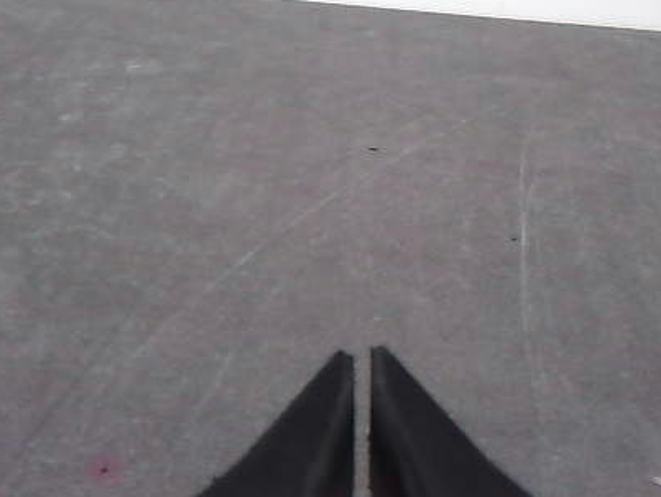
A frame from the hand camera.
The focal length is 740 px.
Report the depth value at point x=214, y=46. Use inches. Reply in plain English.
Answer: Point x=214, y=46 is at a depth of 22.8 inches.
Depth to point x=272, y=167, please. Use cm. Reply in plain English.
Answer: In this image, the depth of point x=272, y=167 is roughly 42.8 centimeters.
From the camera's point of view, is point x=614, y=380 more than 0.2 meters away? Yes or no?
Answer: Yes.
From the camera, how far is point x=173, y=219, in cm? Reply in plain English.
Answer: In camera coordinates, point x=173, y=219 has a depth of 37.8 centimeters.
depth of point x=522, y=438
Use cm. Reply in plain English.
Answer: Relative to the camera, point x=522, y=438 sits at a depth of 27.7 centimeters.
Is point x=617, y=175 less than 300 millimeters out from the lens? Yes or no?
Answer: No.
